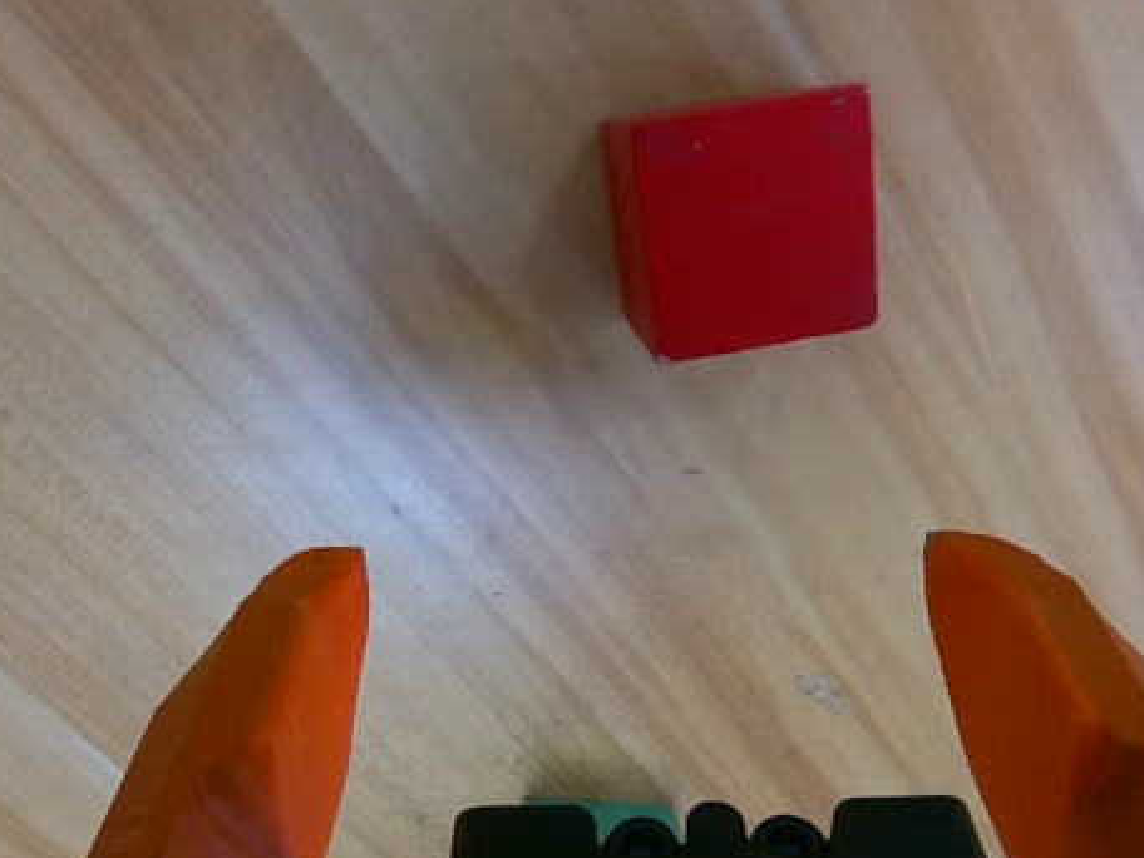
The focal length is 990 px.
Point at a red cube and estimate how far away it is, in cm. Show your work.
Position in the image: (746, 219)
Edges: (732, 100), (767, 346)
Size in pixels = sqrt((767 - 732)^2 + (346 - 100)^2) = 248 px
Real size: about 4.0 cm
Depth = focal length * real size / size in pixels = 990 * 4.0 / 248 = 16.0 cm
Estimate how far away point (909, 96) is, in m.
0.197
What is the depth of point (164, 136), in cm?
18.4
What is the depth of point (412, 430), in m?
0.212
